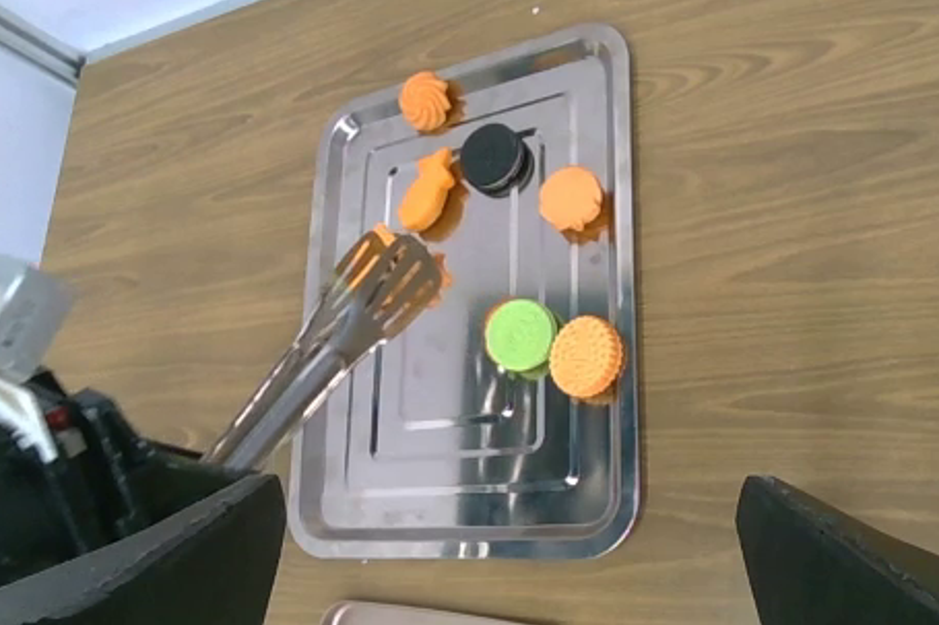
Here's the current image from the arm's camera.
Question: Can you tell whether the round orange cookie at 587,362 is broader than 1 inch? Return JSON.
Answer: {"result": true}

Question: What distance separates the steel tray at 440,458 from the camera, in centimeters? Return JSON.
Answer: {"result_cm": 53.5}

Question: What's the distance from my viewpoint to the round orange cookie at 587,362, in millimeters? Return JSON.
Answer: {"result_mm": 474}

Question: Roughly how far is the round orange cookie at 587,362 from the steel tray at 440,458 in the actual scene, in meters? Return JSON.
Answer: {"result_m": 0.126}

